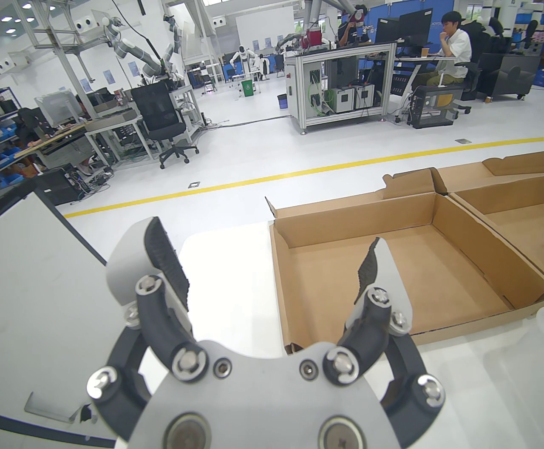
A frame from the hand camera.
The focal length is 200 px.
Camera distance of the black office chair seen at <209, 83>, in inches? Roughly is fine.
231 inches
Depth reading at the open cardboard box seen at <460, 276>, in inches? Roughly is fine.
12 inches
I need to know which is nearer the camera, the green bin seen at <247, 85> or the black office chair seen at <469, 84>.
the black office chair
